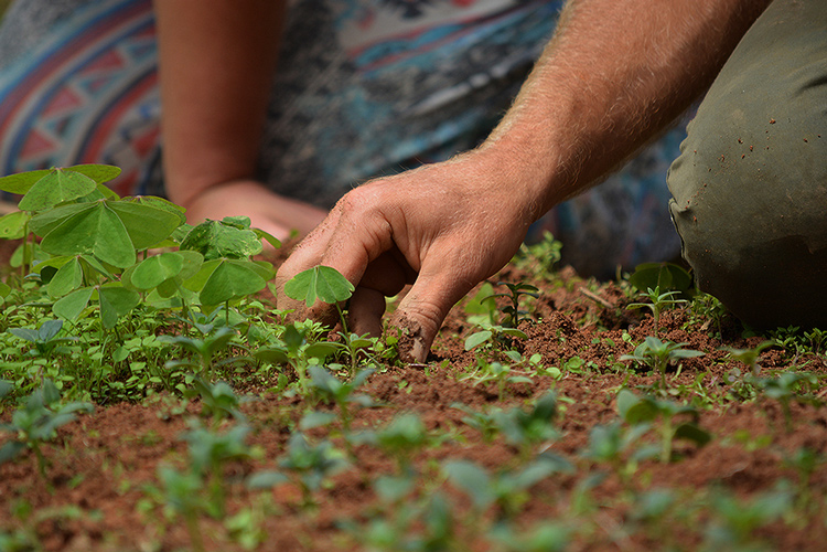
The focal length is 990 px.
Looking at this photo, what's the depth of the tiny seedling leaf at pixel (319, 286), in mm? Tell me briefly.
Close to 543 mm.
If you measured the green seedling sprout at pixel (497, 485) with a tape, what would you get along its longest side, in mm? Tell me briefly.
Roughly 39 mm at its longest.
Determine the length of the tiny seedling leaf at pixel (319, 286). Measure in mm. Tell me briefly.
around 37 mm
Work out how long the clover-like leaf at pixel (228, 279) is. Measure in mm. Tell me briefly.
I'd say 46 mm.
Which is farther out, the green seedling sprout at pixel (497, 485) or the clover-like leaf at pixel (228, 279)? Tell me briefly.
The clover-like leaf.
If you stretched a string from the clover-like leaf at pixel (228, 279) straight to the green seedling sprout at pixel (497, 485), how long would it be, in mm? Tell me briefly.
I get 221 mm.
